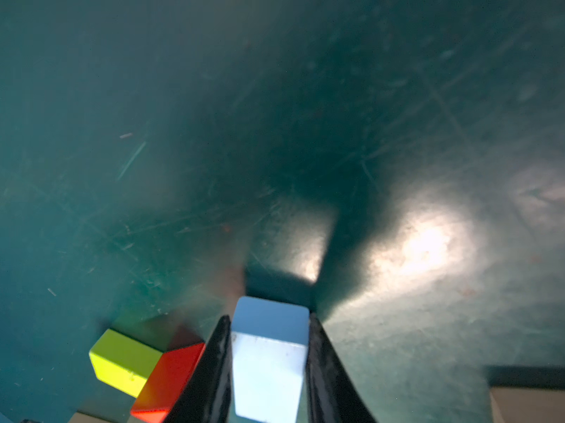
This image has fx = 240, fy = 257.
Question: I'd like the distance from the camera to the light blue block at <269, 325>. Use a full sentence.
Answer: The depth of the light blue block at <269, 325> is 8.2 cm.

